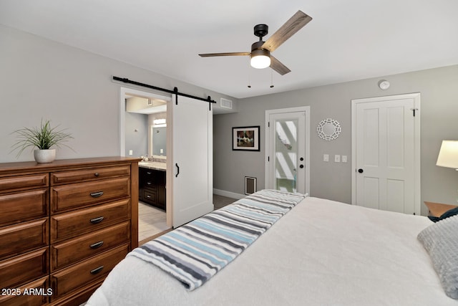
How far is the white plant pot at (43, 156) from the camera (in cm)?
172.3
